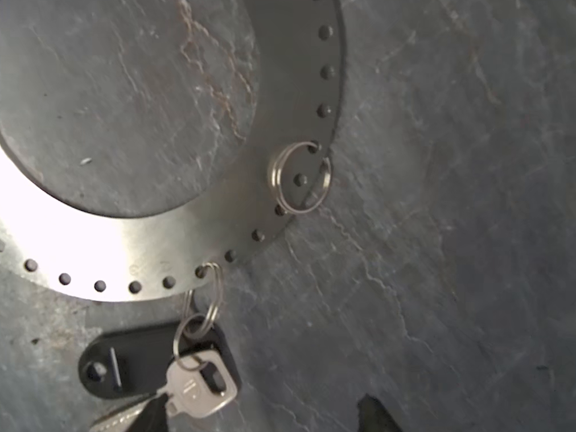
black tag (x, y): (123, 364)
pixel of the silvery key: (201, 387)
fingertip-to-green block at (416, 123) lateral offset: no green block in view
